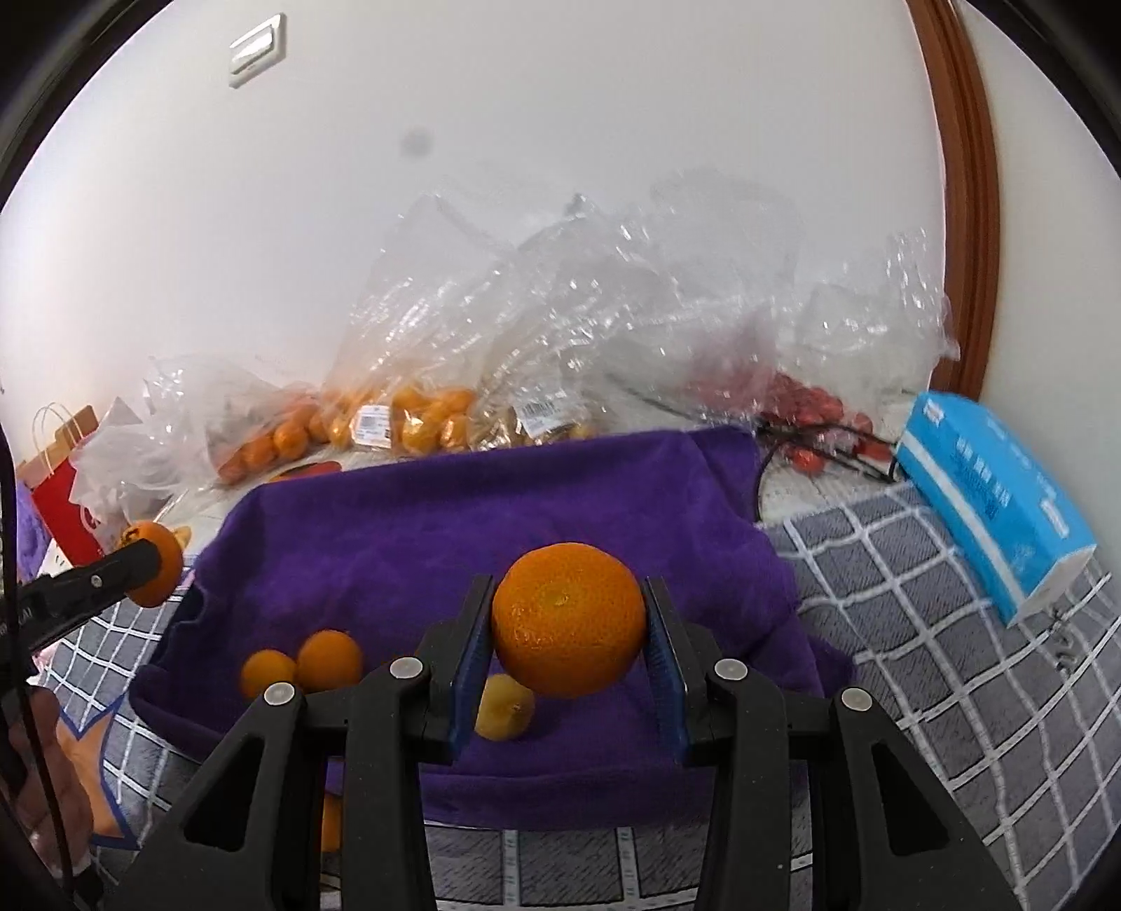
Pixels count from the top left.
> Do you know how wide the biggest round orange at <566, 612> is in millimetres?
36 mm
> Estimate the real-world distance between the yellow fruit at <504, 716> and the biggest round orange at <566, 612>. Report lengths in millimetres.
80 mm
